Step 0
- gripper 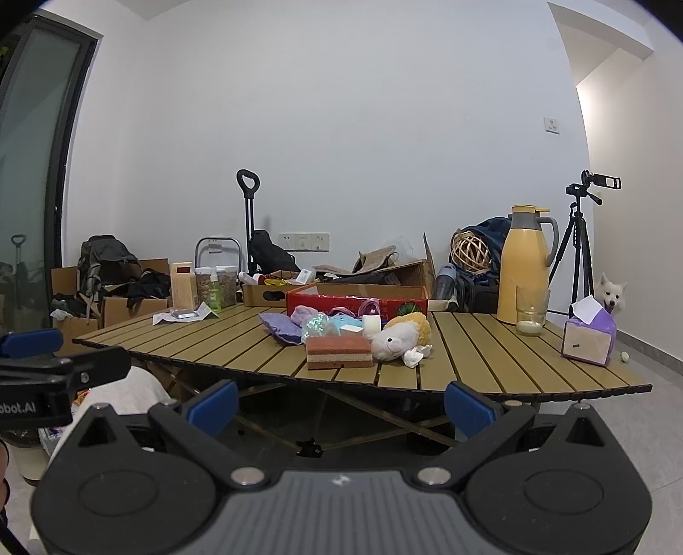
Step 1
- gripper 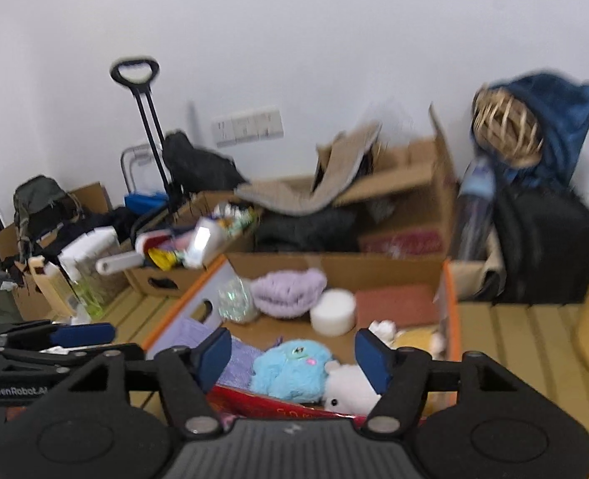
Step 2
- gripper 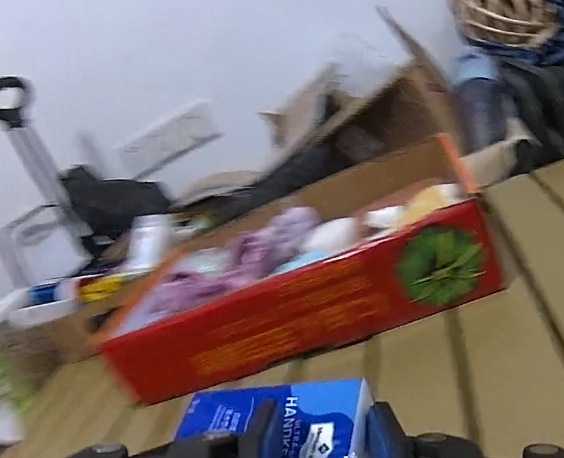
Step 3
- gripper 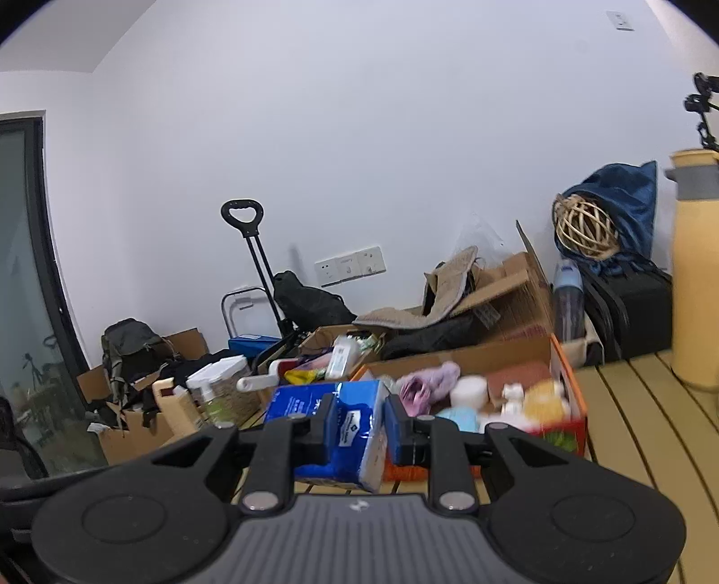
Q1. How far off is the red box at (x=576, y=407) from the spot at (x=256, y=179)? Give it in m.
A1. about 1.24 m

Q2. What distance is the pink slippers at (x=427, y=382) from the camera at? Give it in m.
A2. about 0.48 m

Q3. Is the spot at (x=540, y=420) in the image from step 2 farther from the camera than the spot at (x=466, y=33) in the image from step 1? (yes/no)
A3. no

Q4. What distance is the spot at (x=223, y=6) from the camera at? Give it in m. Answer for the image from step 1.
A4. about 0.76 m

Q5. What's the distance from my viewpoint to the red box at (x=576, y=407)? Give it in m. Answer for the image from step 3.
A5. about 0.29 m

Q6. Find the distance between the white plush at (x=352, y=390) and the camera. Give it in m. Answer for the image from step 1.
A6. about 0.24 m

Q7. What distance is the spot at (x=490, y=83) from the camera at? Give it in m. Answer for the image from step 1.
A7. about 0.64 m

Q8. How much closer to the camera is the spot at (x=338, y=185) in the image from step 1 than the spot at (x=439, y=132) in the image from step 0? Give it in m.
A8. 0.75 m

